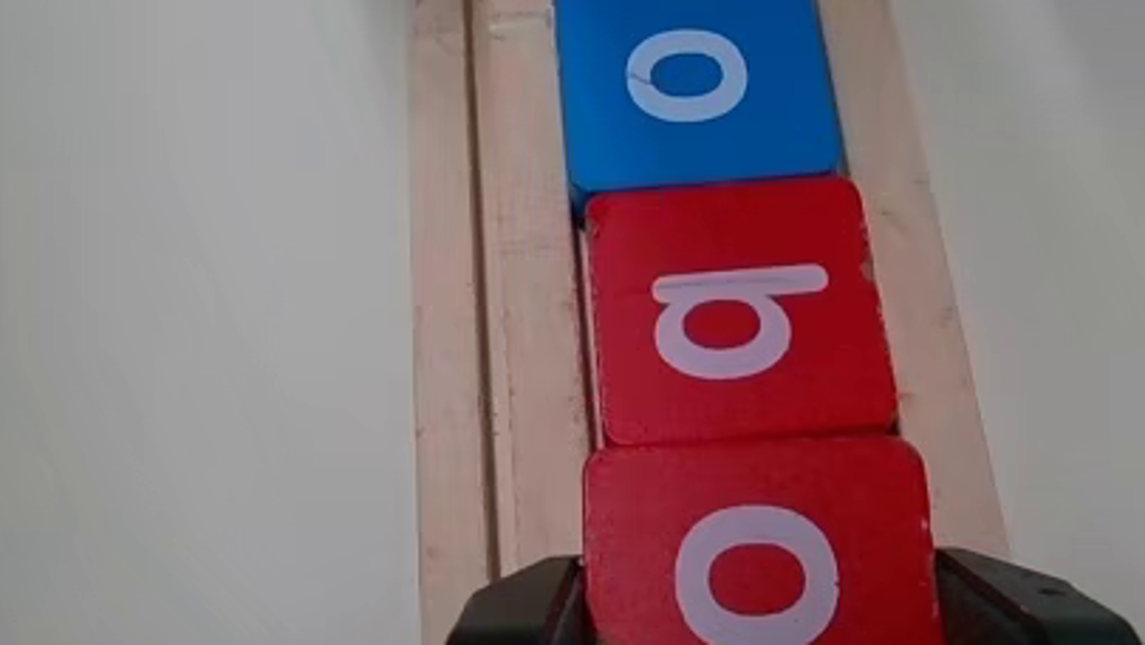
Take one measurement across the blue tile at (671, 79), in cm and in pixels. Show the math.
Actual span: about 2.8 cm
Endpoints: (564, 94), (827, 59)
Span in pixels = sqrt((827 - 564)^2 + (94 - 59)^2) = 265 px
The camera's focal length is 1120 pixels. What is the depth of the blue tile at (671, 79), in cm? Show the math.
Depth = focal length * actual span / span in pixels = 1120 * 2.8 / 265 = 11.8 cm
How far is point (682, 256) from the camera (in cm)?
10.9
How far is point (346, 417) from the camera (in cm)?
11.6
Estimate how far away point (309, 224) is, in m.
0.124
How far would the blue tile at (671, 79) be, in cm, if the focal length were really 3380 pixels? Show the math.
Depth = focal length * actual span / span in pixels = 3380 * 2.8 / 265 = 35.7 cm
